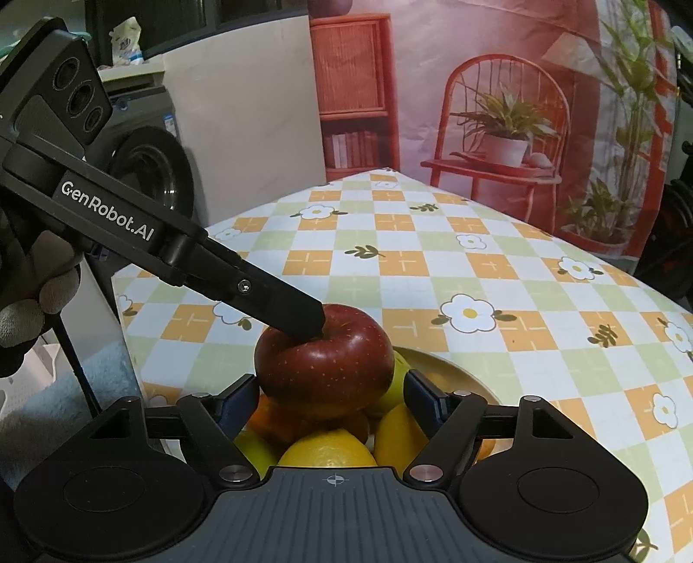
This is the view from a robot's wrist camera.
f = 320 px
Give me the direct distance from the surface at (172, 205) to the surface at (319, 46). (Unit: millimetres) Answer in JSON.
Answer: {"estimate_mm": 832}
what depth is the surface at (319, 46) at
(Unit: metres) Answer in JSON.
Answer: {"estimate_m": 0.651}
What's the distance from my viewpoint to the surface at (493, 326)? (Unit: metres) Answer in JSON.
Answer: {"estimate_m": 0.279}
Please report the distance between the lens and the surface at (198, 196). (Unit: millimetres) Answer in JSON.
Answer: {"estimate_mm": 1306}
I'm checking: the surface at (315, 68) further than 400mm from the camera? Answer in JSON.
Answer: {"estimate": true}
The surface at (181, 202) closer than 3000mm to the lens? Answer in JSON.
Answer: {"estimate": true}
